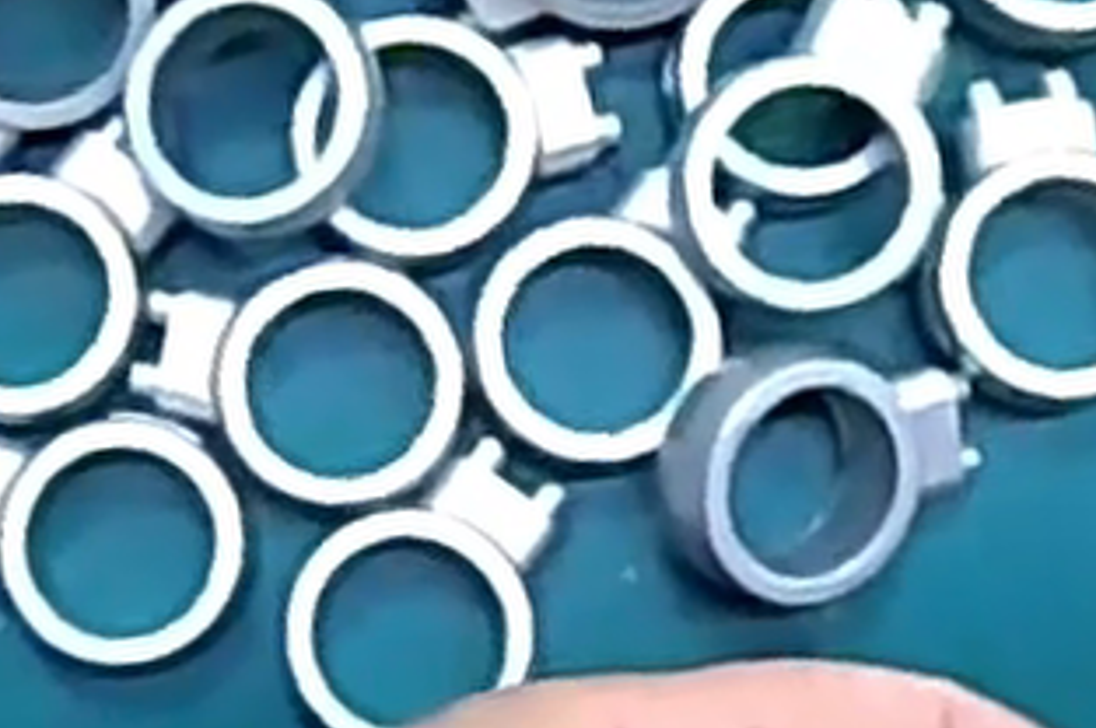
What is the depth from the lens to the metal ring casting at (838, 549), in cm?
26.1
